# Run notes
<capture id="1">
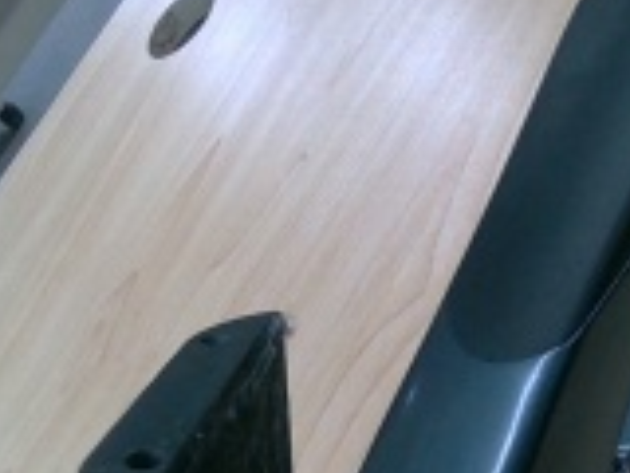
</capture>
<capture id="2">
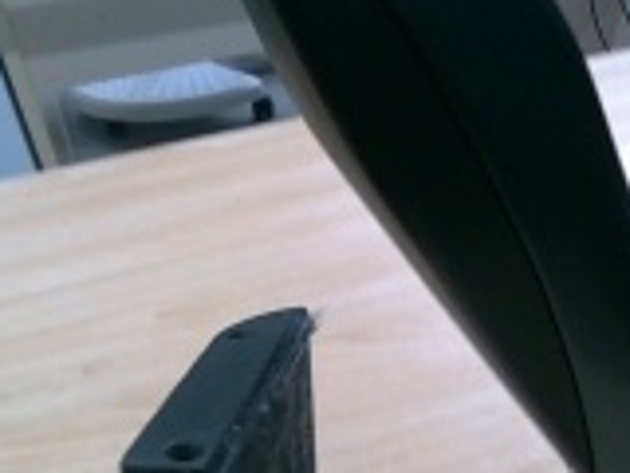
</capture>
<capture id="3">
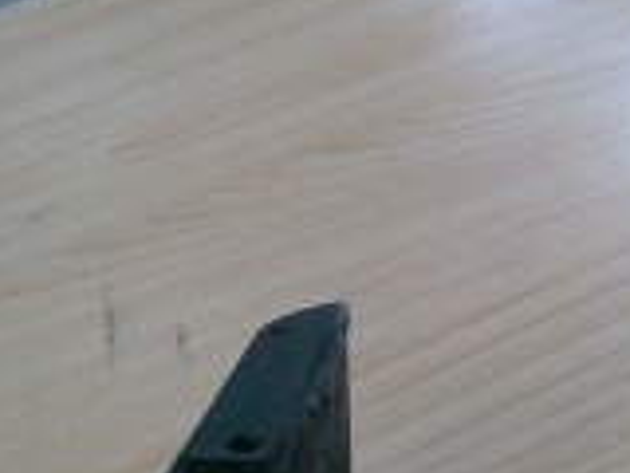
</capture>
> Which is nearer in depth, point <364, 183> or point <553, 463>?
point <553, 463>
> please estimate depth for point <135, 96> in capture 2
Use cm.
201.3 centimeters
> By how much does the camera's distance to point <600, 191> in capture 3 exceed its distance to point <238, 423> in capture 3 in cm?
17.4 centimeters
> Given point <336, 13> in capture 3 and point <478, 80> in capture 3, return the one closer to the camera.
point <478, 80> in capture 3
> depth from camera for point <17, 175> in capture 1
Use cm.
52.9 centimeters
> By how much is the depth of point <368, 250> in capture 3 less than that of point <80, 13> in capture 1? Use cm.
193.5 centimeters
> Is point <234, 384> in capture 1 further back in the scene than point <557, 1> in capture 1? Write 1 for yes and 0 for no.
0
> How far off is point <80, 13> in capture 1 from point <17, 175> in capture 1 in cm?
177.9 centimeters
